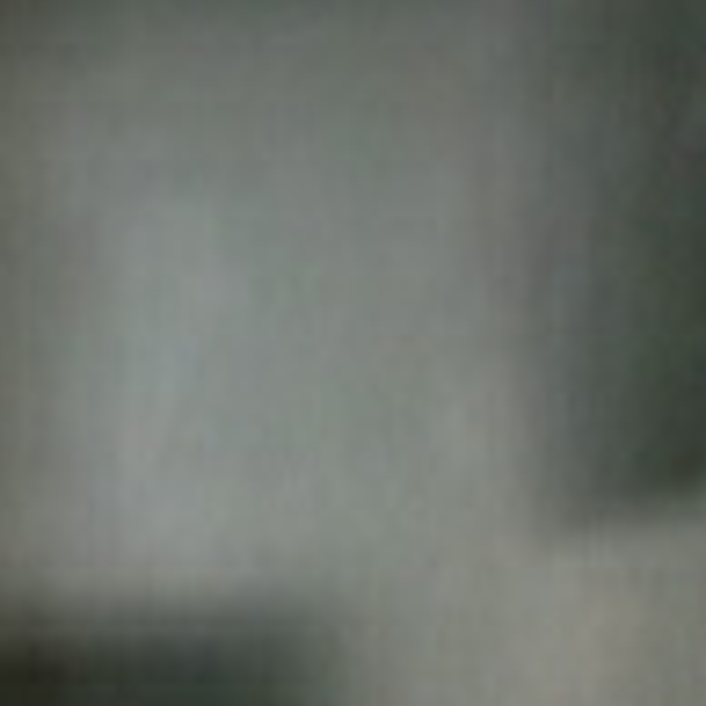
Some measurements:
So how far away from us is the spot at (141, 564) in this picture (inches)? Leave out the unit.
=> 3.8
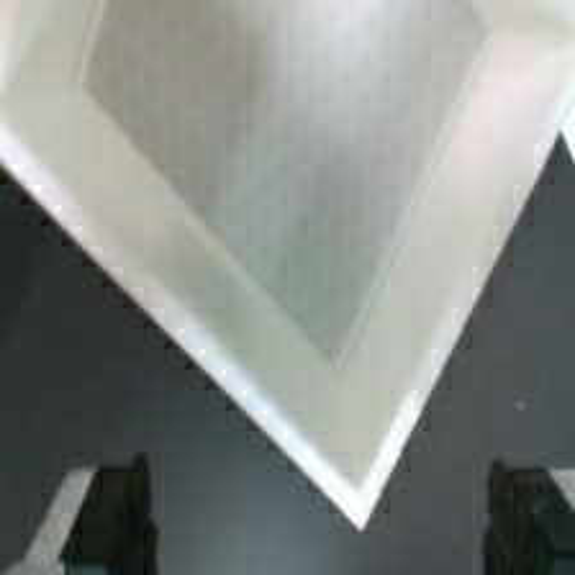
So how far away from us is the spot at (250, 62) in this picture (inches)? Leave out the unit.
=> 4.8
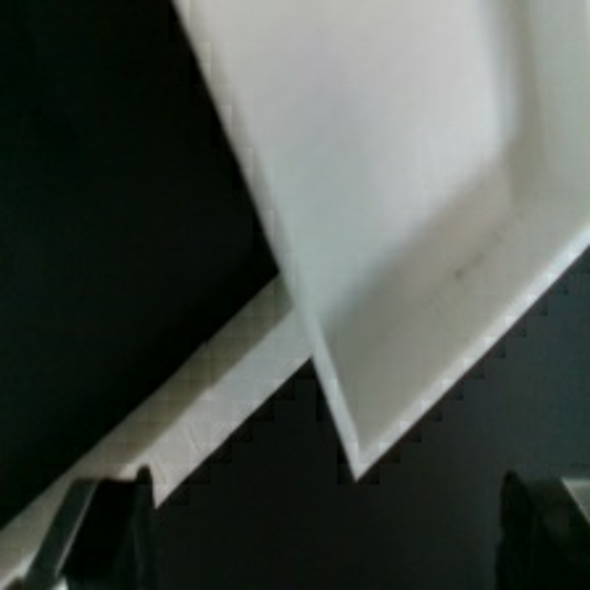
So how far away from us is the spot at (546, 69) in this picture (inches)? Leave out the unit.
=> 10.1
